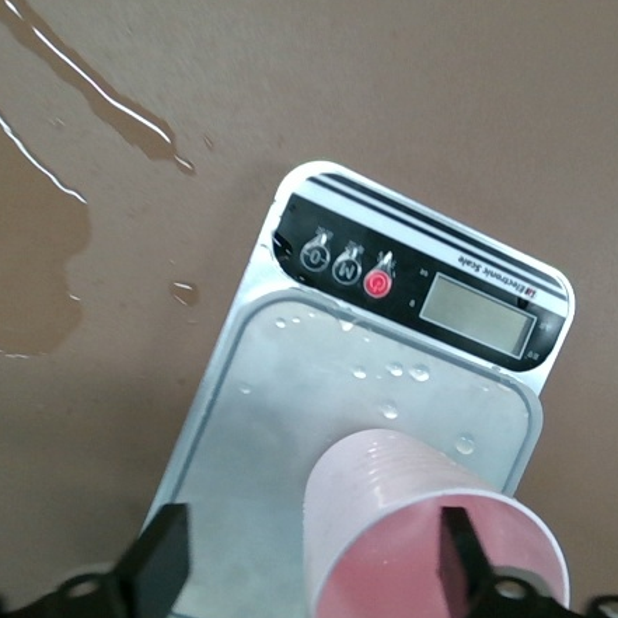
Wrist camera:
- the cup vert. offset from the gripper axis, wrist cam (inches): up: 0.5
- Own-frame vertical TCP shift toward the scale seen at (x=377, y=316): up
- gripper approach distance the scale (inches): 3.0
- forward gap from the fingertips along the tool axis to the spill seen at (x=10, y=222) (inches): 2.5
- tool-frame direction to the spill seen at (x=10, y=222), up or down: up
